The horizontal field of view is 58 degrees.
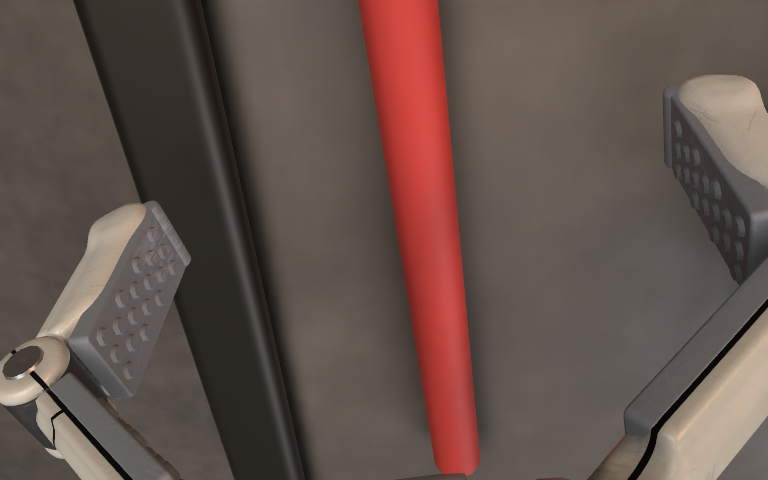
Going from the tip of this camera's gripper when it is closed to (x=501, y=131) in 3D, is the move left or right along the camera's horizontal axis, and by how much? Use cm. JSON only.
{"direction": "right", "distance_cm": 2.4}

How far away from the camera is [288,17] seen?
148mm

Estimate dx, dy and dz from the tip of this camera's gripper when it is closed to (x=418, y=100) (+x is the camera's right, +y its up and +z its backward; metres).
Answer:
(0.004, 0.017, -0.013)

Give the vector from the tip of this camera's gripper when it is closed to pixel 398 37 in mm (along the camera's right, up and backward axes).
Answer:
(-1, 27, -4)

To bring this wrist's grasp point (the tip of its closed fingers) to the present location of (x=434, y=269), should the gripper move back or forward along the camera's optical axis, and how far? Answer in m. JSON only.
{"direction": "forward", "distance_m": 0.043}

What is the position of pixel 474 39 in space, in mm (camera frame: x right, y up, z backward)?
(20, 43, -150)

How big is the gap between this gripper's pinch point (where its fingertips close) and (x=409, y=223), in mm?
36

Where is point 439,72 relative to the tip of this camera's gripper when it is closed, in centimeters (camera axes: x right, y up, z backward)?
(0.8, 2.3, -1.3)

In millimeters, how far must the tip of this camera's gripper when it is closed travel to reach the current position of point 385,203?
50

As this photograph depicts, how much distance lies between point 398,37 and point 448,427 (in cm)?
12.6

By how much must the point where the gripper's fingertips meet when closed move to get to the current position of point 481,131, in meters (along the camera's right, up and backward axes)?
(0.020, 0.014, -0.035)

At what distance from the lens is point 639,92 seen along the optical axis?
0.515ft

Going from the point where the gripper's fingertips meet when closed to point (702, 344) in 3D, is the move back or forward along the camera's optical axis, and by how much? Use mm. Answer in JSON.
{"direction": "back", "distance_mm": 54}

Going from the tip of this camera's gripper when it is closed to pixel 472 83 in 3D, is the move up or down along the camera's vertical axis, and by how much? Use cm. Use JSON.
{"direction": "up", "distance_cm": 2.4}

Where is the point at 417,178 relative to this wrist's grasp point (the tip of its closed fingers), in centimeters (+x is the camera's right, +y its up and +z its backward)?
(0.4, 0.2, -2.5)

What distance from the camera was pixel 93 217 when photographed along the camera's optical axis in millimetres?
1107

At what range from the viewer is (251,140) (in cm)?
16.8

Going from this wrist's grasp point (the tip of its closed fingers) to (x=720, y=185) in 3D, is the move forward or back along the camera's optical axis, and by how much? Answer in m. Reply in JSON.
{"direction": "back", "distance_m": 0.032}
